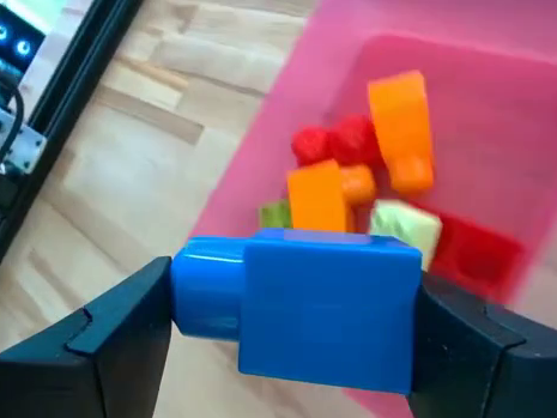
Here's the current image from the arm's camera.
Prompt: The blue brick near (306,302) within 0.4 in of the fingers' ends?
Response: no

